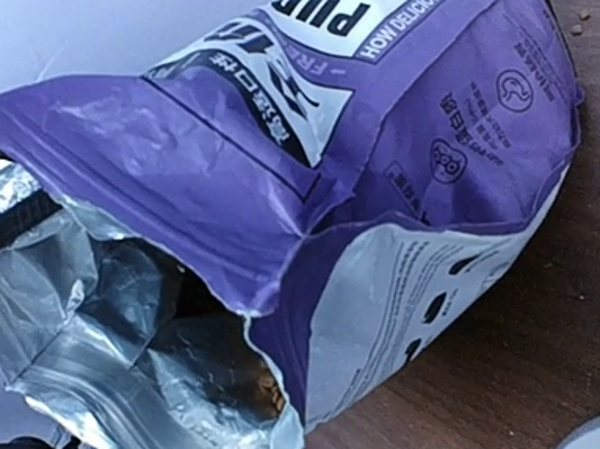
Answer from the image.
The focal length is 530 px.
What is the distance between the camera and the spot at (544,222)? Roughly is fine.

about 0.29 metres

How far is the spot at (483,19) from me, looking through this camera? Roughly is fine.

about 0.23 metres

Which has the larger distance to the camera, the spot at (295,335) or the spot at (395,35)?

the spot at (395,35)

